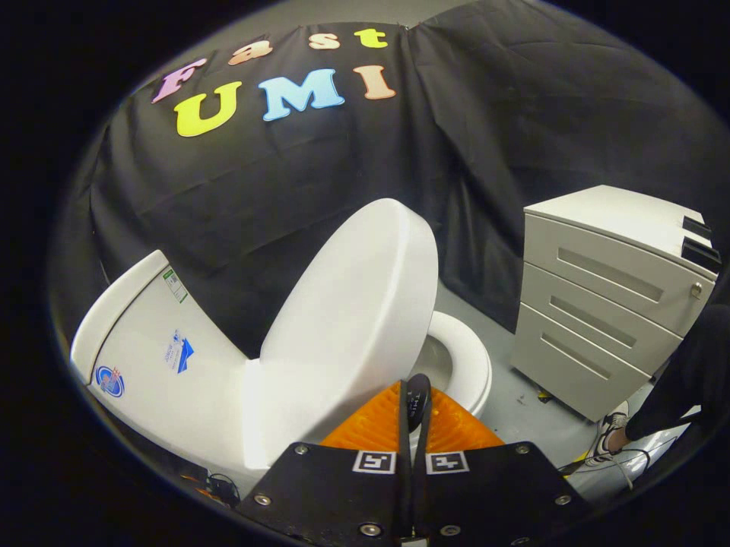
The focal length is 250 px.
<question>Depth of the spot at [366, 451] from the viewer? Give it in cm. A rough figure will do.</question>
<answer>7</answer>
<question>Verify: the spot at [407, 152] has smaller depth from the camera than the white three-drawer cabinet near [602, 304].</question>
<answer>Nope</answer>
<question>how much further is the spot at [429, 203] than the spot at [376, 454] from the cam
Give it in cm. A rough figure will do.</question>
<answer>105</answer>
